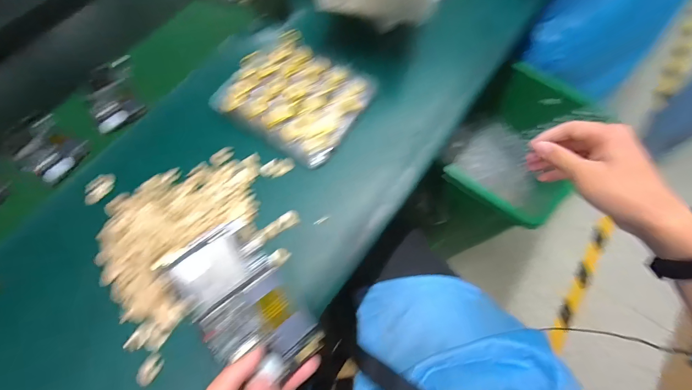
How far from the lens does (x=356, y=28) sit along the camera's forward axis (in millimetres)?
498

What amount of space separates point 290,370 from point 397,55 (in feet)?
1.653

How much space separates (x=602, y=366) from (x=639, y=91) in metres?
1.211

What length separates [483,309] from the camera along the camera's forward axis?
45.9 centimetres

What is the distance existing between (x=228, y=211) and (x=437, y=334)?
33.3 centimetres

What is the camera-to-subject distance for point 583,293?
41.16 inches

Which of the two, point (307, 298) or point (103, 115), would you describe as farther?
point (103, 115)

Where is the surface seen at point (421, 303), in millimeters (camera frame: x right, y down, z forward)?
(114, 164, 466)

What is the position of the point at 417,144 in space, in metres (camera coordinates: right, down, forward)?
(0.097, -0.070, 0.421)

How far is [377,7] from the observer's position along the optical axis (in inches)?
15.89

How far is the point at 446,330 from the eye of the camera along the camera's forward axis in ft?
1.442

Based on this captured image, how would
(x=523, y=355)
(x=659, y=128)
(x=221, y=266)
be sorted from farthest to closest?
(x=659, y=128), (x=523, y=355), (x=221, y=266)

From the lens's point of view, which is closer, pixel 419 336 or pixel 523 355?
pixel 523 355

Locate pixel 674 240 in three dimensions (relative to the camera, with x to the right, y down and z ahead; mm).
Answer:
(309, 43, 290)

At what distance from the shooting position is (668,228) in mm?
290

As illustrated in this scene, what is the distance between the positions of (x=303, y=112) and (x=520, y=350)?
0.411 meters

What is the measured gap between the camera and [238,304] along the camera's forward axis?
232mm

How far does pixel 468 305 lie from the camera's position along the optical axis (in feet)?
1.508

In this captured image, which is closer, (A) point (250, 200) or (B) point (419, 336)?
(A) point (250, 200)

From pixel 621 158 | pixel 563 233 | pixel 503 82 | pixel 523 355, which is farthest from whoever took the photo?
pixel 563 233

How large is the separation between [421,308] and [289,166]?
28.7 cm

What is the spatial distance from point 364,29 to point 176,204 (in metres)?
0.387

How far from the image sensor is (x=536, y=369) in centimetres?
37.4
